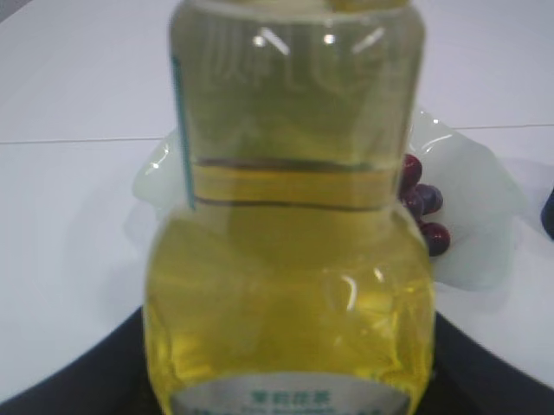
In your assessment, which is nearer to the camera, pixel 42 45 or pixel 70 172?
pixel 70 172

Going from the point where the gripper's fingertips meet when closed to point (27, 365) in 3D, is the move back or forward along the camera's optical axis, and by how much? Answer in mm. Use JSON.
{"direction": "forward", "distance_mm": 91}

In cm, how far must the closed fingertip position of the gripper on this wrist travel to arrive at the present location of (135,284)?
16.0

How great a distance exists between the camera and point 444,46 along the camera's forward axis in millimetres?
614

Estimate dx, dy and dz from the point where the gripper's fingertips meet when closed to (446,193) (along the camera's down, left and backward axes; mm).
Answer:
(-32, -111, -167)

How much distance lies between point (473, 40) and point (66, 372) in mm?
701

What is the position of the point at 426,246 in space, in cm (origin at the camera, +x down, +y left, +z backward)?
(3.1, -8.6, -24.8)

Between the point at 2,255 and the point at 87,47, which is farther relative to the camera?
the point at 87,47

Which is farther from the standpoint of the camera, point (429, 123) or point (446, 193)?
point (429, 123)

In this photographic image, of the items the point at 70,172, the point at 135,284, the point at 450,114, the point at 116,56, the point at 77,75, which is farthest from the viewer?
the point at 116,56

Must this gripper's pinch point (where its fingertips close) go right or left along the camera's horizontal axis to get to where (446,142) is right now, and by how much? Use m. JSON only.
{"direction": "right", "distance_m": 0.120}

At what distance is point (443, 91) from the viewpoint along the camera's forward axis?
0.491 metres

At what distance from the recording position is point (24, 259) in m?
0.267

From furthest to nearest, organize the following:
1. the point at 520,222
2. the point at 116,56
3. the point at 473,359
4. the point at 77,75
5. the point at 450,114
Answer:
the point at 116,56, the point at 77,75, the point at 450,114, the point at 520,222, the point at 473,359

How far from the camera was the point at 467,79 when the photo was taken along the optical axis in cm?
51.8

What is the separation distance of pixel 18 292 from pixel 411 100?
0.393 meters

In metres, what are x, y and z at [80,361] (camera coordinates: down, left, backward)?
(0.031, 0.036, -0.078)

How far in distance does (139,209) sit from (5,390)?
0.451 ft

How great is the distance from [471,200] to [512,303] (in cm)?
6.5

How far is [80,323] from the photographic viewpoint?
9.10 inches

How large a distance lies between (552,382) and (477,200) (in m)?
0.106

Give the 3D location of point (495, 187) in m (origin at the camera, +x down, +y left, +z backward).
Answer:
(-0.004, -0.133, -0.262)

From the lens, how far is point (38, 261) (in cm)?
26.7

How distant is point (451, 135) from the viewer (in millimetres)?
312

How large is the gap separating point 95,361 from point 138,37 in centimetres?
61.0

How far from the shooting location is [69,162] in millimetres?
355

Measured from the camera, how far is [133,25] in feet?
2.133
